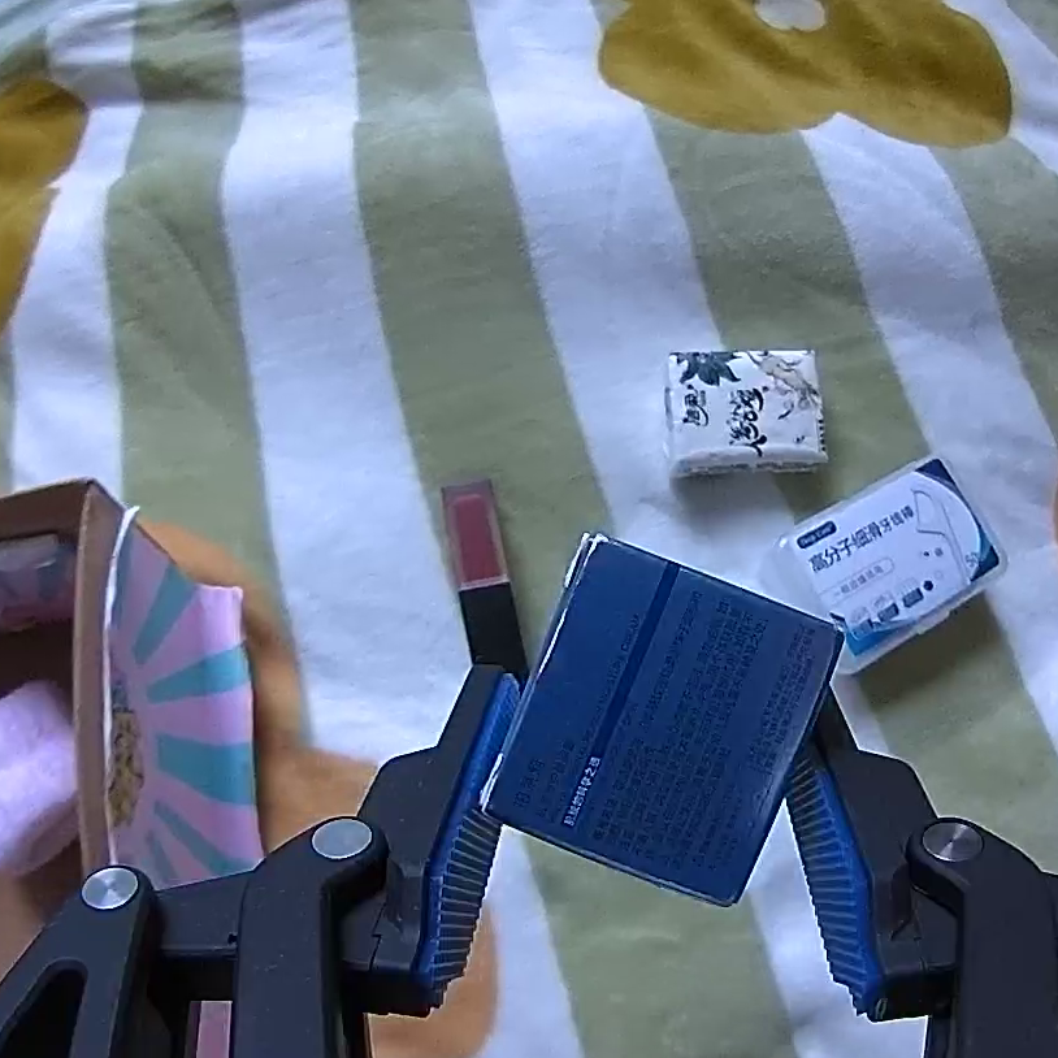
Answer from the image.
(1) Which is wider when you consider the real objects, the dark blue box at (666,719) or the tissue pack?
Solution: The tissue pack.
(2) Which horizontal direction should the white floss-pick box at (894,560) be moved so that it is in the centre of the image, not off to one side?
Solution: Left.
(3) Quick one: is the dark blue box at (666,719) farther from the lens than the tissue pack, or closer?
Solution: Closer.
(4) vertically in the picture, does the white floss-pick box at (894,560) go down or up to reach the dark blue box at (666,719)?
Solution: Down.
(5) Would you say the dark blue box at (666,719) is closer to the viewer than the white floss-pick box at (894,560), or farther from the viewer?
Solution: Closer.
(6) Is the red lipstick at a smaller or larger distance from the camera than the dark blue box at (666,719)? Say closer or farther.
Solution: Farther.
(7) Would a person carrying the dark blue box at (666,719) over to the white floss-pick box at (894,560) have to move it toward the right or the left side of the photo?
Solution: Right.
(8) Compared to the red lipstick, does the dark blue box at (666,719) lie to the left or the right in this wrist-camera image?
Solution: Right.
